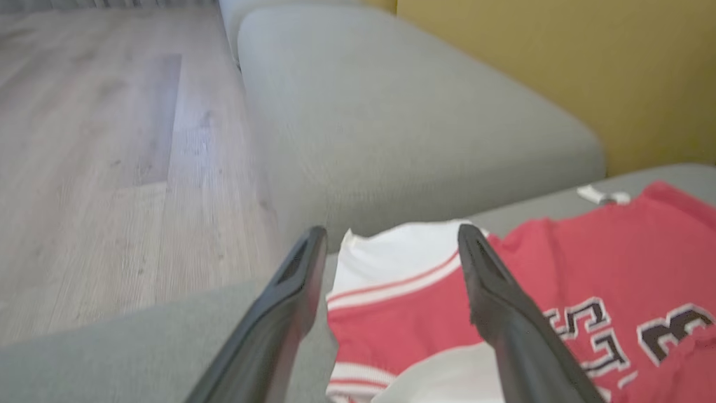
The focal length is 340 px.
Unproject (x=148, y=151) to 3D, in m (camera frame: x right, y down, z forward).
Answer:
(-0.653, -0.157, 1.124)

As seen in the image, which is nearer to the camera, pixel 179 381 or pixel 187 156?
pixel 179 381

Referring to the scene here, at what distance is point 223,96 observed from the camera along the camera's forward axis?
1464 millimetres

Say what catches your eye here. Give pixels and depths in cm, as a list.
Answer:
- jersey (677,270): 27.8 cm

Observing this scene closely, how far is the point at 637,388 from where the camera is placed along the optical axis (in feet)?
0.63

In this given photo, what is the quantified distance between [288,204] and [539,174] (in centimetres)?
39.0

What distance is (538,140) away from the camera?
53.8cm

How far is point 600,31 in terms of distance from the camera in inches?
23.35

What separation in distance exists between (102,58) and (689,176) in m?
2.30

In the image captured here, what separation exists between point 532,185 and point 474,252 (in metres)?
0.49

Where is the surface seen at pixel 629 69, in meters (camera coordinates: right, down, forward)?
(0.478, -0.234, 0.555)

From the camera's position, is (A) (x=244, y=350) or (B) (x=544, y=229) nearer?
(A) (x=244, y=350)

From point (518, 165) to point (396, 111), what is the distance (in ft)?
0.69

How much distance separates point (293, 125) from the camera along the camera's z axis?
571mm

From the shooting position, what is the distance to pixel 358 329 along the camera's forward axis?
0.795 feet

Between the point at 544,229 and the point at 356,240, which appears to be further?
the point at 356,240

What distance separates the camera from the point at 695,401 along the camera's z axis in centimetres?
18.6

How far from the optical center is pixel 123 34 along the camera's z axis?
2114 millimetres
